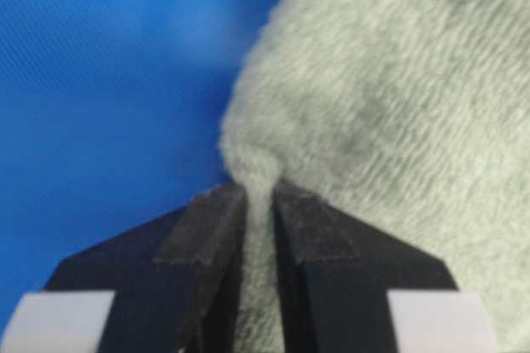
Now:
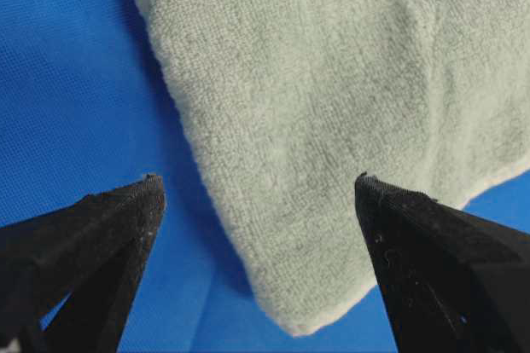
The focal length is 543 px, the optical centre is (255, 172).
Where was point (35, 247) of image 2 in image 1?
on the gripper
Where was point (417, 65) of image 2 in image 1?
out of view
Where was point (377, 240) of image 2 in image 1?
on the gripper
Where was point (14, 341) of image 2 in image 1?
on the gripper
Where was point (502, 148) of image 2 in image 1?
out of view
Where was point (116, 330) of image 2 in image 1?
on the gripper
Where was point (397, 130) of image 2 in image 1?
out of view
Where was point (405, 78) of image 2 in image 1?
out of view
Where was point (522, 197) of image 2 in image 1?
out of view
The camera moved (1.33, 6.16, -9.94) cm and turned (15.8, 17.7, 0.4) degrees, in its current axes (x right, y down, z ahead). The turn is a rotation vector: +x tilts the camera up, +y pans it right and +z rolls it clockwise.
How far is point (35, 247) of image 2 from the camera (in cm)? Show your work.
In image 1: it moves with the camera, so can't triangulate
Depth ~ 10.1 cm
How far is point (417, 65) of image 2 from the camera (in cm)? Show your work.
In image 1: out of view, so can't triangulate
Depth ~ 26.7 cm
